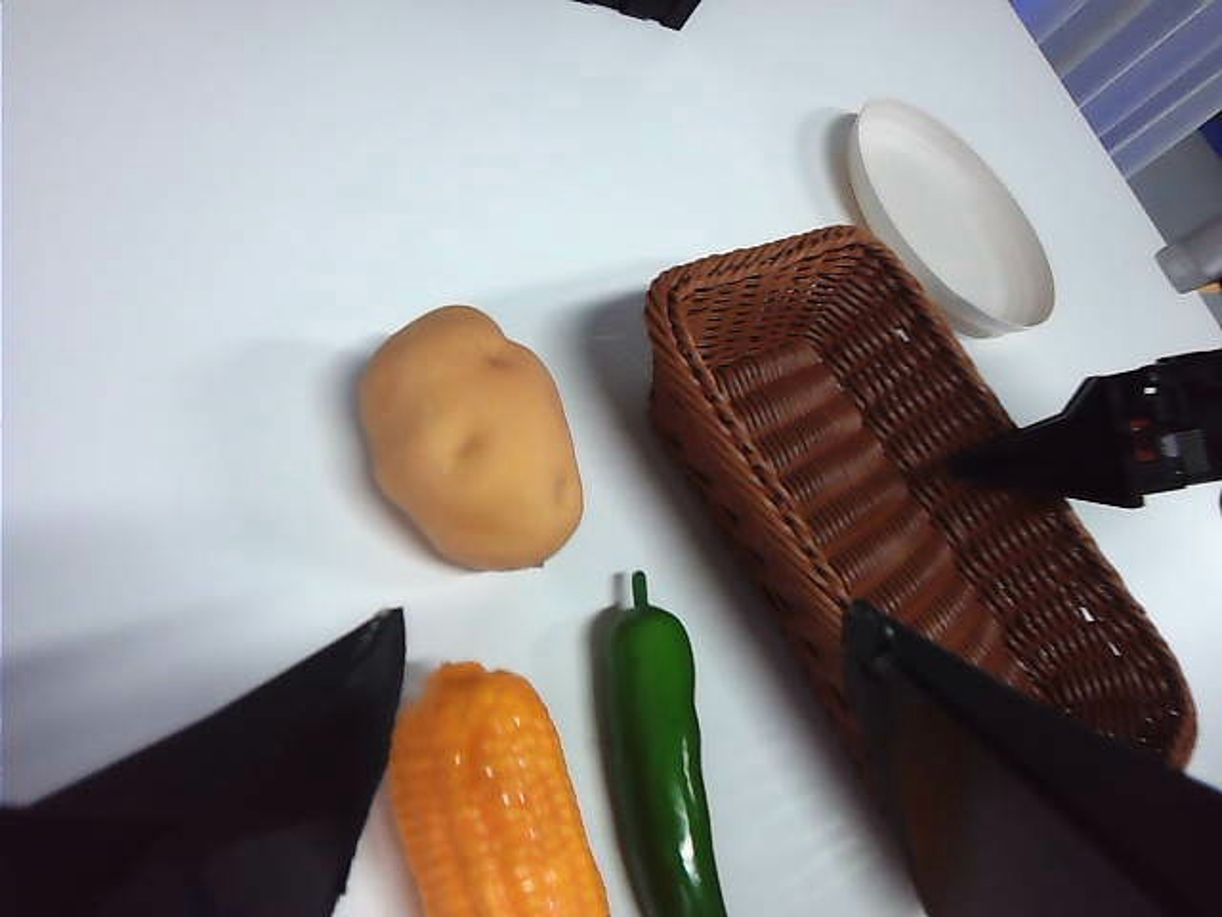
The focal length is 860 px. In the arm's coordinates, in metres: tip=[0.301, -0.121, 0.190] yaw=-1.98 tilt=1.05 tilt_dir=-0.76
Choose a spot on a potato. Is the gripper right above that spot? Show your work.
Potato: at (472, 436)
Going straight down, the gripper lands at: (331, 836)
Error right in the picture ≈ 0.007 m
Error up in the picture ≈ 0.105 m
Picture right, in the arm's axes = (cos(yaw), sin(yaw)) = (cos(-1.98), sin(-1.98)) = (-0.398, -0.917)
Picture up, in the arm's axes = (-sin(yaw), cos(yaw)) = (0.917, -0.398)
Move = error right · picture right + error up · picture up = 0.007 · (-0.398, -0.917) + 0.105 · (0.917, -0.398) = (0.093, -0.048) m
Target = tip + move = (0.301, -0.121) + (0.093, -0.048) = (0.394, -0.169) m
Distance to move = √(0.093² + (-0.048)²) = 0.105 m
Lined up (within 0.02 m)? 0.105 ≥ 0.02, so no
